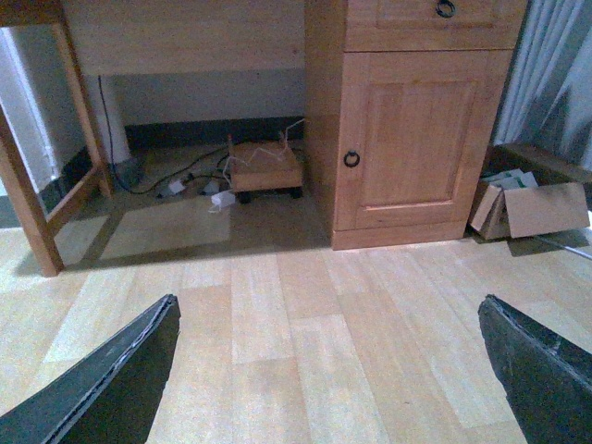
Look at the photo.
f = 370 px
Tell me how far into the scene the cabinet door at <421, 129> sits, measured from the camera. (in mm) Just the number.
940
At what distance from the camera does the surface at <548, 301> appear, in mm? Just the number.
880
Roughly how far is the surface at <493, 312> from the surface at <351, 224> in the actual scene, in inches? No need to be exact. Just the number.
38
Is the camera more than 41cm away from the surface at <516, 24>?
yes
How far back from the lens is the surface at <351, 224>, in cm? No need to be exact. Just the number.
105
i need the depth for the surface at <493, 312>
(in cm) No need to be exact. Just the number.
9
